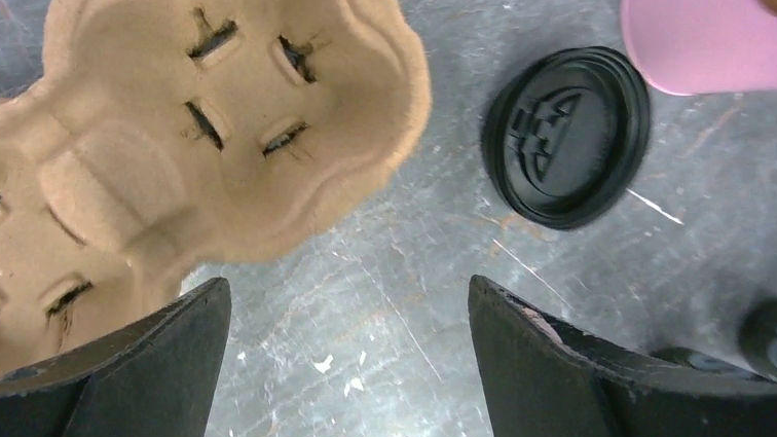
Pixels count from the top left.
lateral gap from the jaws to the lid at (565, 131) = 11.4 cm to the right
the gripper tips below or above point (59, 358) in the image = above
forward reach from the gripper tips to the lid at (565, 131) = 10.7 cm
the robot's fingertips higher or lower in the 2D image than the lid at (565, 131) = lower
